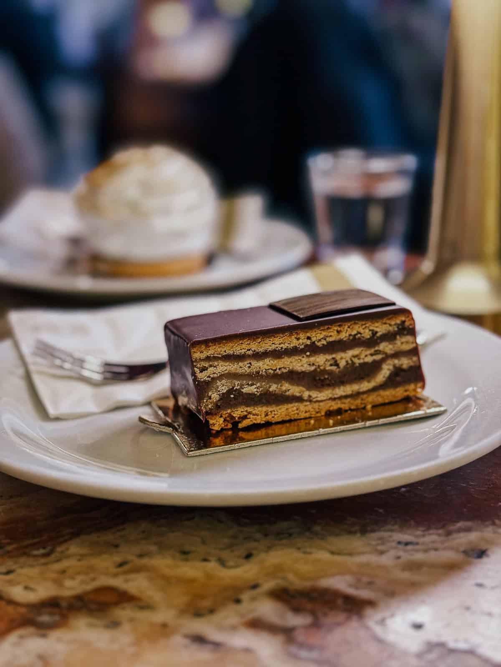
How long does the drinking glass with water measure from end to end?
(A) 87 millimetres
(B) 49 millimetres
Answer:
A
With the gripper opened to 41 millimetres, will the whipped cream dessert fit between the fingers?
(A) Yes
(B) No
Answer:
B
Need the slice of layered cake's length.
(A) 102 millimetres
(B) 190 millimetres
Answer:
A
